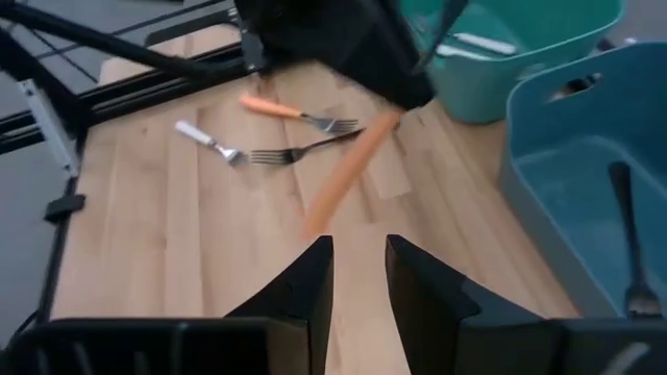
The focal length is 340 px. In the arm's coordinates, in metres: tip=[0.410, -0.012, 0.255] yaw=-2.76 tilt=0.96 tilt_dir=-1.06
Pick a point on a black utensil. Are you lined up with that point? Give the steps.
Black utensil: pixel (633, 250)
Going straight down, the gripper lands at: (391, 357)
Error right in the picture ≈ 0.243 m
Error up in the picture ≈ 0.089 m
Picture right, in the arm's axes = (cos(yaw), sin(yaw)) = (cos(-2.76), sin(-2.76)) = (-0.928, -0.372)
Picture up, in the arm's axes = (-sin(yaw), cos(yaw)) = (0.372, -0.928)
Move = error right × picture right + error up × picture up = 0.243 × (-0.928, -0.372) + 0.089 × (0.372, -0.928) = (-0.192, -0.173) m
New position = tip + move = (0.410, -0.012) + (-0.192, -0.173) = (0.218, -0.185) m
Distance to move = √((-0.192)² + (-0.173)²) = 0.258 m
Lined up (within 0.02 m)? 0.258 ≥ 0.02, so no
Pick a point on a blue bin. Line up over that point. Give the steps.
Blue bin: pixel (568, 146)
Going straight down, the gripper lands at: (391, 357)
Error right in the picture ≈ 0.230 m
Error up in the picture ≈ 0.220 m
Picture right, in the arm's axes = (cos(yaw), sin(yaw)) = (cos(-2.76), sin(-2.76)) = (-0.928, -0.372)
Picture up, in the arm's axes = (-sin(yaw), cos(yaw)) = (0.372, -0.928)
Move = error right × picture right + error up × picture up = 0.230 × (-0.928, -0.372) + 0.220 × (0.372, -0.928) = (-0.132, -0.290) m
New position = tip + move = (0.410, -0.012) + (-0.132, -0.290) = (0.278, -0.302) m
Distance to move = √((-0.132)² + (-0.290)²) = 0.319 m
Lined up to begin with (within 0.02 m)? 0.319 ≥ 0.02, so no
